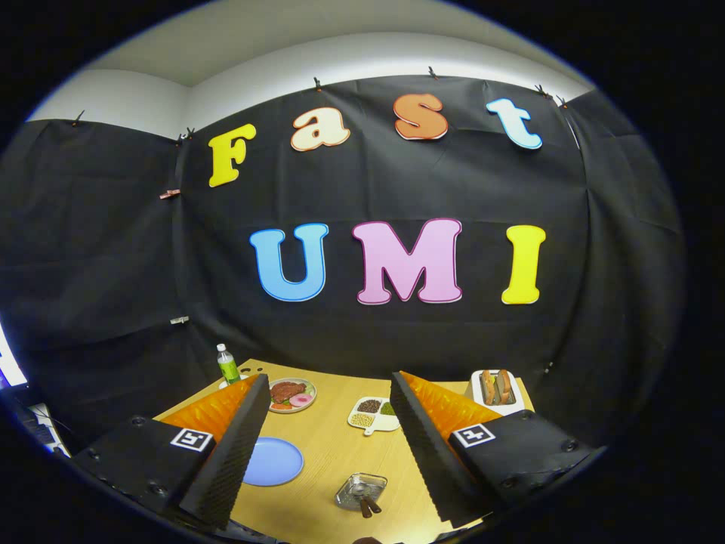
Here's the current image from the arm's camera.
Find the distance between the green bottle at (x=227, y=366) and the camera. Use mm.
approx. 720 mm
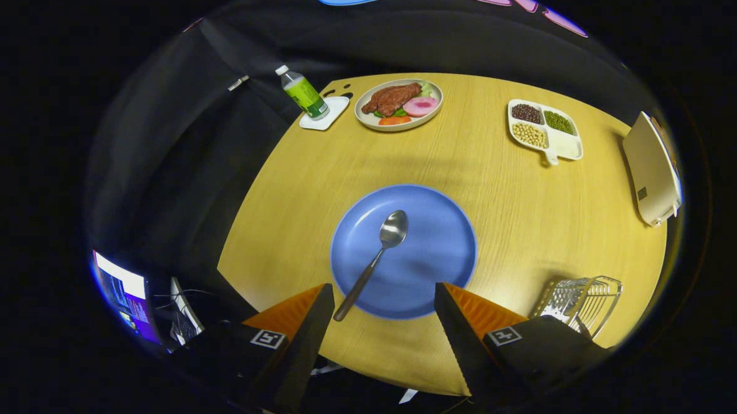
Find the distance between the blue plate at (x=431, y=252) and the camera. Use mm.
approx. 258 mm
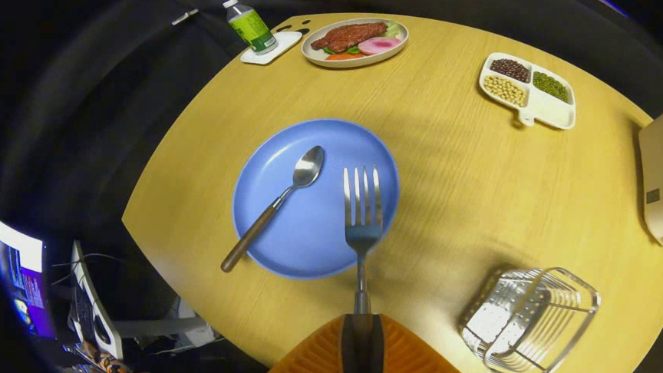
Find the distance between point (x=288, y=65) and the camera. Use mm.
approx. 446 mm
